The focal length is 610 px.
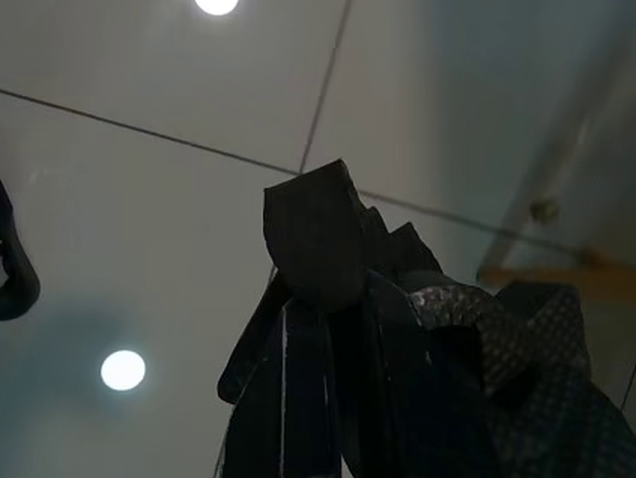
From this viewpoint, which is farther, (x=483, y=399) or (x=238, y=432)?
(x=483, y=399)

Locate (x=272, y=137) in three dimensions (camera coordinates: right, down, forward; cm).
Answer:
(-4.9, -11.0, 65.2)

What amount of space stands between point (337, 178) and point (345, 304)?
32 mm

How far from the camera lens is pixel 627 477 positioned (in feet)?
0.347

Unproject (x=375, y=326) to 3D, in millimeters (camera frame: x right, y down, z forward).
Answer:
(8, 13, 90)

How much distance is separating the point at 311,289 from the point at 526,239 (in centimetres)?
70.4

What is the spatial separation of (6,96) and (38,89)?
31 mm

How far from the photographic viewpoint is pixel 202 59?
62.4cm

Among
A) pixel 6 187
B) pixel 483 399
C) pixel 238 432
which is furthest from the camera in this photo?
pixel 6 187

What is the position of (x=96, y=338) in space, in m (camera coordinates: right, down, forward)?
(-0.235, 0.106, 0.642)

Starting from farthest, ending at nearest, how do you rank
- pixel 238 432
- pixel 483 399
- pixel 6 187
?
1. pixel 6 187
2. pixel 483 399
3. pixel 238 432

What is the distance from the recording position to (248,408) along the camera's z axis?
0.080 meters

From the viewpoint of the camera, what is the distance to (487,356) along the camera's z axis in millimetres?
111

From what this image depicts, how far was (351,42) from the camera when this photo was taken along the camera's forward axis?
0.662 metres

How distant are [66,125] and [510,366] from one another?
0.588m

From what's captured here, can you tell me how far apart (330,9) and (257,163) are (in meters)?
0.184

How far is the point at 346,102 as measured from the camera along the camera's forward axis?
66.8 cm

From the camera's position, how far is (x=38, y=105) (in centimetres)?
59.5

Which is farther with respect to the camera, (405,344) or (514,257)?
(514,257)

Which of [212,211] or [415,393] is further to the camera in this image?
[212,211]

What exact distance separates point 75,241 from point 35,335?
0.108 metres

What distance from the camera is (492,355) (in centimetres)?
11.2

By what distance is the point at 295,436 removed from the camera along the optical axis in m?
0.074
